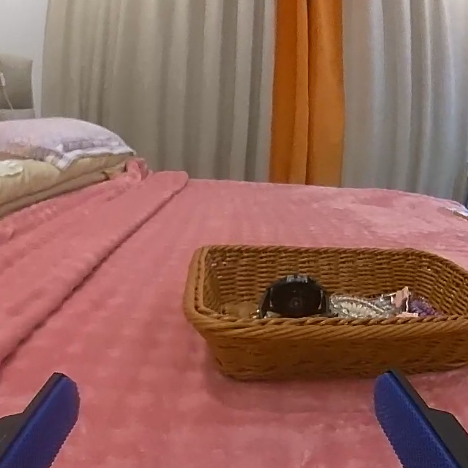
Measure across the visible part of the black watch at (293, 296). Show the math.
Physical span ≈ 5.8 cm
Endpoints: (262, 296), (329, 296)
Span in the image = 329 - 262 = 67 px
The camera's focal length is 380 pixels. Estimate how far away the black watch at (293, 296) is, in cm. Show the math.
Distance = focal length × physical span / span in the image = 380 × 5.8 / 67 = 32.9 cm
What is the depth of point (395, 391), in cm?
9.5
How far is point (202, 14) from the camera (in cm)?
171.9
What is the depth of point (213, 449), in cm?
20.5
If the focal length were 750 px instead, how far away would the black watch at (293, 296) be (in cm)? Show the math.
Distance = focal length × physical span / span in the image = 750 × 5.8 / 67 = 64.9 cm
